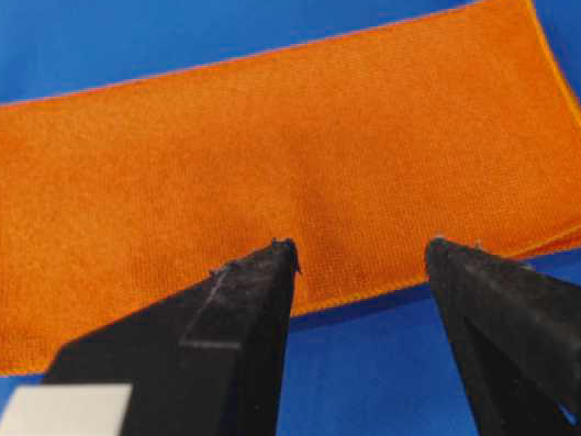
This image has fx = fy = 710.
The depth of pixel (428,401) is 27.3 cm.
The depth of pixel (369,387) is 27.8 cm.
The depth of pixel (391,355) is 28.4 cm.
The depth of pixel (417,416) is 27.1 cm.
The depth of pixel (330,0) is 38.8 cm.
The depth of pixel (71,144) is 33.3 cm.
